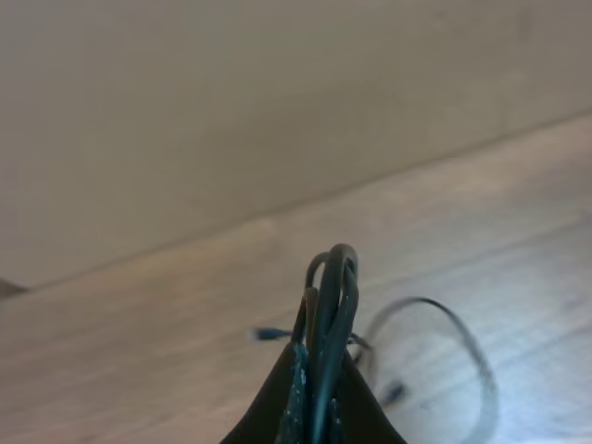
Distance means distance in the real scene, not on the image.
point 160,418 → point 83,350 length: 18.0 cm
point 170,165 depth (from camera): 52.9 cm
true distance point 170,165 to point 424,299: 36.8 cm
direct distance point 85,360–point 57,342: 7.0 cm
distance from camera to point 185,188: 56.6 cm
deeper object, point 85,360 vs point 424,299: point 85,360
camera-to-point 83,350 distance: 61.8 cm
